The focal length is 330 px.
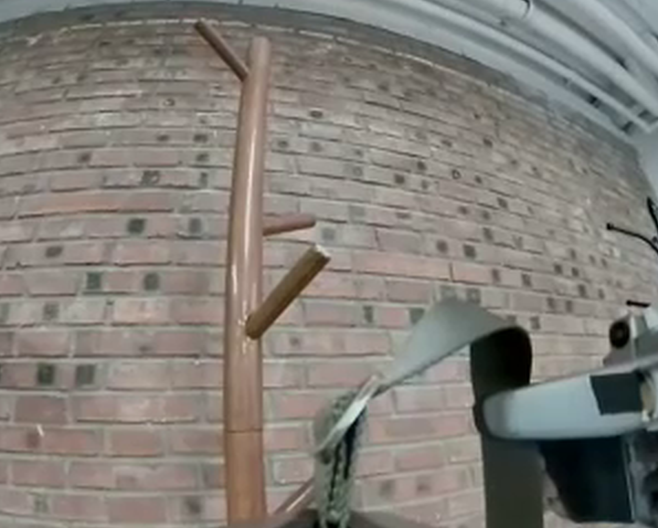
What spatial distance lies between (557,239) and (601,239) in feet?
0.99

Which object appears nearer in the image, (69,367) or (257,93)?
(257,93)

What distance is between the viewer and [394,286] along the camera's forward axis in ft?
2.34

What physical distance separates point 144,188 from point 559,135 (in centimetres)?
152.3

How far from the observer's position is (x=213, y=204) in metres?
0.69

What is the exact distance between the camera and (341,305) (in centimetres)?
66.2

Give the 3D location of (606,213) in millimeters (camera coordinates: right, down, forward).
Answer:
(1103, -265, 1150)

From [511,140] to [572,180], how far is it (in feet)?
1.04

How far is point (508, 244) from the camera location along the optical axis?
87.5 cm

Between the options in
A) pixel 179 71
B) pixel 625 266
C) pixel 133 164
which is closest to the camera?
pixel 133 164

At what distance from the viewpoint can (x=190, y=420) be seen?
503mm

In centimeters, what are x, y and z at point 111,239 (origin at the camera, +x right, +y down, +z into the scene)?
(-42.6, -6.6, 60.7)

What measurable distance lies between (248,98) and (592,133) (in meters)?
1.82

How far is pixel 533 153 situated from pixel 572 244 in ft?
1.20

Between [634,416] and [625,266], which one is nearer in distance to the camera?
[634,416]

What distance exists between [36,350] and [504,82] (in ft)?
5.78

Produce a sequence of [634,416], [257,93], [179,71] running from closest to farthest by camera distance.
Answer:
[634,416] → [257,93] → [179,71]

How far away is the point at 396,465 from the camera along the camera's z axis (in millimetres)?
551

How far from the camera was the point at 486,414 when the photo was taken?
13.6 centimetres

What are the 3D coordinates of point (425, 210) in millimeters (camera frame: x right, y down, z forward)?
(236, -137, 830)

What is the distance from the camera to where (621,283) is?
100.1cm

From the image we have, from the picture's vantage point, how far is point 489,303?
2.522 ft

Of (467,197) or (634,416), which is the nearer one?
(634,416)
